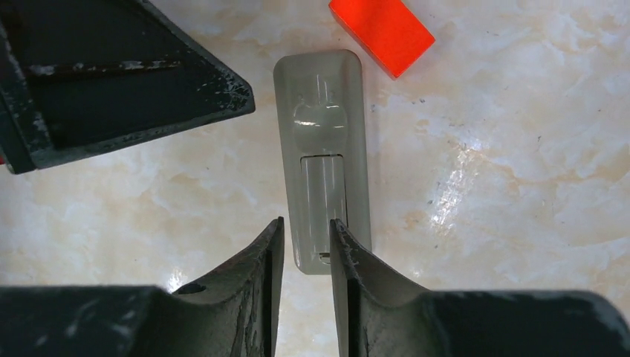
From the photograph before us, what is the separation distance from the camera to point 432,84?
0.182 m

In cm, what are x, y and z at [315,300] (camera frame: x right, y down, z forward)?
(0.0, 8.5, 22.7)

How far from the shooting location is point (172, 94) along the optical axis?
117 millimetres

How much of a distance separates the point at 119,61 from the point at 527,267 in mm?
236

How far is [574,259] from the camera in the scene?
0.192m

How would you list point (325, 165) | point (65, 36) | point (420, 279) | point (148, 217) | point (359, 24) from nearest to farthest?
point (65, 36) < point (359, 24) < point (325, 165) < point (420, 279) < point (148, 217)

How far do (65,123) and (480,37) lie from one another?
0.626 ft

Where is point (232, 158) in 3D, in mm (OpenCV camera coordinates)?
(-55, -14, 211)

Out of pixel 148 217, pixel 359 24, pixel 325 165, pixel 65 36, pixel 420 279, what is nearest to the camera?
pixel 65 36

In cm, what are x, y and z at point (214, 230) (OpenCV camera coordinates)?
(-7.1, 3.5, 22.7)

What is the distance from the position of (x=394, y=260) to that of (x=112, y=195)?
206mm

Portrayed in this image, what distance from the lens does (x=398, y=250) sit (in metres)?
0.209

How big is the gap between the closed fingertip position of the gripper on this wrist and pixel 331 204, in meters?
0.039

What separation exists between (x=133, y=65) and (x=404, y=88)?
0.138 metres

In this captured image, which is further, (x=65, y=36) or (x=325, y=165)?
(x=325, y=165)

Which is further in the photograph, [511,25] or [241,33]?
[241,33]

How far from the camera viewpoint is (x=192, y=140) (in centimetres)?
21.3

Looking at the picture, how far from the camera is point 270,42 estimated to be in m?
0.190

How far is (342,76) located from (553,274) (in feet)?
0.579

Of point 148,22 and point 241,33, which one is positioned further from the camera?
point 241,33

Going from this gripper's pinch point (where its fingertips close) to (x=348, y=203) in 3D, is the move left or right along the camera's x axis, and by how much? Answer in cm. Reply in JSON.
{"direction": "right", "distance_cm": 2.3}

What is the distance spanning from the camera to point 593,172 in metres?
0.179

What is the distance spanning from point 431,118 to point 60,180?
0.265 meters

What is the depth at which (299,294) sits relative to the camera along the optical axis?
22.8 cm

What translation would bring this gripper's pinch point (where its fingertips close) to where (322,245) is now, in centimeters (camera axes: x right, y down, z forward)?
(0.8, 1.8, 4.1)

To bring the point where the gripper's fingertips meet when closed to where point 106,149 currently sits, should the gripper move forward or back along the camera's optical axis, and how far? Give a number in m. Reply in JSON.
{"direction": "back", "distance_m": 0.052}

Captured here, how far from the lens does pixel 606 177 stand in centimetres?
17.9
